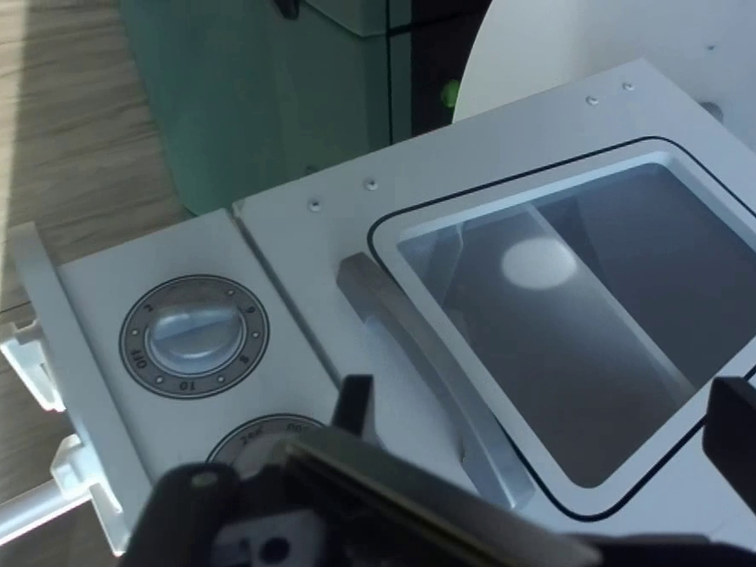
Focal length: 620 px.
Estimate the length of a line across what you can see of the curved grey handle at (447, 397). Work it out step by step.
Physical size ≈ 12.3 cm
Edge pixels: (352, 256), (521, 505)
Size in the image = √((521 − 352)² + (505 − 256)²) = 301 px
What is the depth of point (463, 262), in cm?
31.3
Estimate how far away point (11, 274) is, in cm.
202.4
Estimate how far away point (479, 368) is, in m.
0.269
